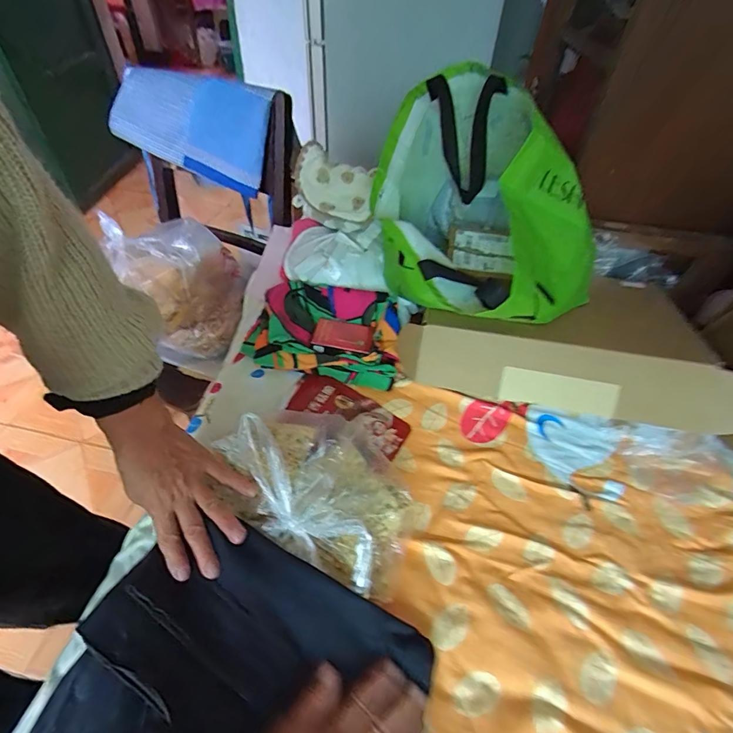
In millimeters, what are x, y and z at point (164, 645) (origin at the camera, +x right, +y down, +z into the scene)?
(-180, 249, 356)

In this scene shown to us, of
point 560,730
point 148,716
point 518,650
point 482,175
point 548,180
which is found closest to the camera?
point 148,716

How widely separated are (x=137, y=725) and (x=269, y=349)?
39.4 cm

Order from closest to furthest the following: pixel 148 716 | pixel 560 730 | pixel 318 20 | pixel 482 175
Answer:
pixel 148 716 < pixel 560 730 < pixel 482 175 < pixel 318 20

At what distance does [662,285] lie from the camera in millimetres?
659

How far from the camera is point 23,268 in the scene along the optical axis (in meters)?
0.26

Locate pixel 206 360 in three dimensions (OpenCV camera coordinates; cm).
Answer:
(-31.6, -1.2, 78.9)

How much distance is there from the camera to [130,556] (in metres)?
0.44

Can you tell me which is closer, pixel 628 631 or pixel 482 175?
pixel 628 631

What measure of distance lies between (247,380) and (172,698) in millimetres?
354

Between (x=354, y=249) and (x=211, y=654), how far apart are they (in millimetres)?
548

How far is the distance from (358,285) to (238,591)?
43.6 centimetres

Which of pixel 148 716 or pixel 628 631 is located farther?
pixel 628 631

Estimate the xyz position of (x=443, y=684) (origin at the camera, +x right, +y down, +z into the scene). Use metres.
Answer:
(0.073, 0.302, 0.379)

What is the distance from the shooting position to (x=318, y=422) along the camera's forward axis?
1.538 ft

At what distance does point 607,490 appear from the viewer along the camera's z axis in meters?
0.52

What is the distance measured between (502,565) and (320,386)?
32.9 cm

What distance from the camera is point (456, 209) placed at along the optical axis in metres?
0.61

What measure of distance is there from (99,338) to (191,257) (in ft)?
1.50

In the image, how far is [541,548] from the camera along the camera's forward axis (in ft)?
1.53

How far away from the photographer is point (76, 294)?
293 millimetres

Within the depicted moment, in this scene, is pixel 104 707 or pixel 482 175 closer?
pixel 104 707

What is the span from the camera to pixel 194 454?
43.0 centimetres
